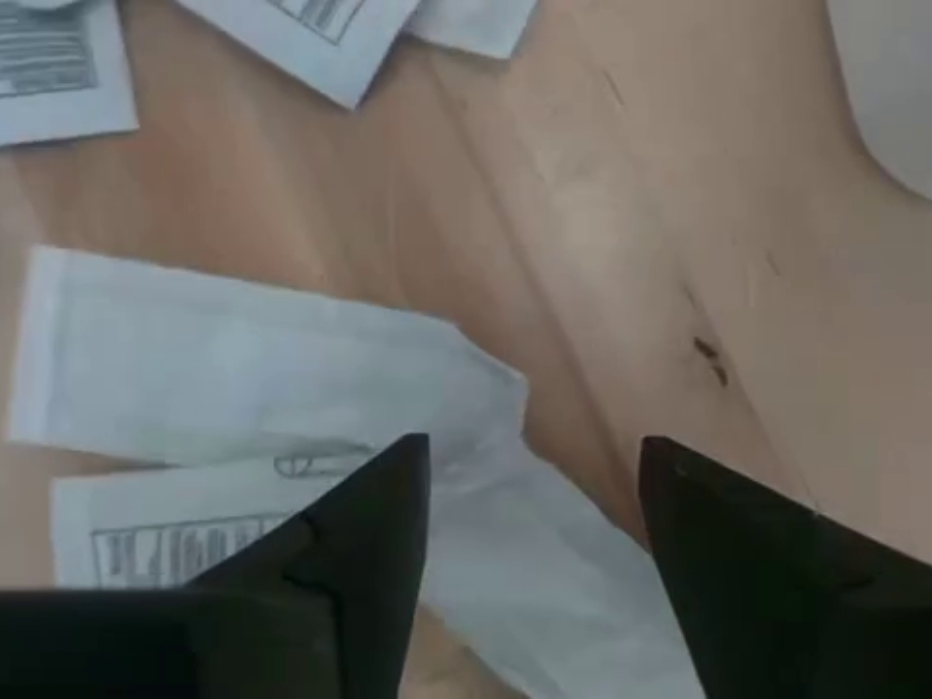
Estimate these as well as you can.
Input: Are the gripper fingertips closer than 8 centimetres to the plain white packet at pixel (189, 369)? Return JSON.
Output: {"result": true}
